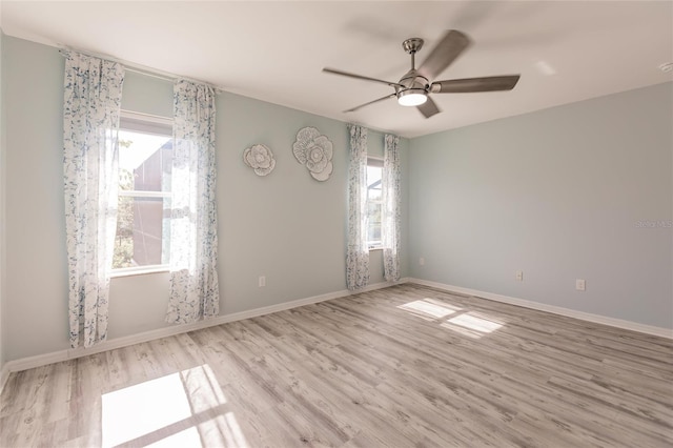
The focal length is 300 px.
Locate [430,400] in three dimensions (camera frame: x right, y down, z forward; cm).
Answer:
(63, 118, 204)

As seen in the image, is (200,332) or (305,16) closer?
(305,16)

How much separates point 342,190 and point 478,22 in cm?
274

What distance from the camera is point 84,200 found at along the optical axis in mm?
2543

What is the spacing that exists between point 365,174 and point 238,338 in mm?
2941

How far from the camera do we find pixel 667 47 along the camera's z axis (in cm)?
249

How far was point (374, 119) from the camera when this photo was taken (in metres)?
4.41

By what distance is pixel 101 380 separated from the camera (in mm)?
2268

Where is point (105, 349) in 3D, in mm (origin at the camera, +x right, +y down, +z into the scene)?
(-2076, 1130, 2725)

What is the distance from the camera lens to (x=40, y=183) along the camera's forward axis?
2455 mm

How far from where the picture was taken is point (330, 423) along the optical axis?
181 centimetres

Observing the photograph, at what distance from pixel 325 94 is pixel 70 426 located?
3490mm

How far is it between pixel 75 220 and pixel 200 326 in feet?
5.02

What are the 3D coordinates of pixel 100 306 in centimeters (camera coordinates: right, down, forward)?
(-204, 71, 262)

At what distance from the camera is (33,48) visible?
95.1 inches

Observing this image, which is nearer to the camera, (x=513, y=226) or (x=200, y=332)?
(x=200, y=332)

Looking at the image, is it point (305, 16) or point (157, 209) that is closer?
point (305, 16)

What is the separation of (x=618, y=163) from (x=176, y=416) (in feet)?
15.8

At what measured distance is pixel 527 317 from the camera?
369cm

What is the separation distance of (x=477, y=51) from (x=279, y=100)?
2.24 metres

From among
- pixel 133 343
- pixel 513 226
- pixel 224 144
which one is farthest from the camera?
pixel 513 226

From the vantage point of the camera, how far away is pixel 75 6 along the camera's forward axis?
2020mm

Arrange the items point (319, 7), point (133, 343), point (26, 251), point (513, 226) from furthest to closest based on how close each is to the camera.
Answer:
point (513, 226), point (133, 343), point (26, 251), point (319, 7)
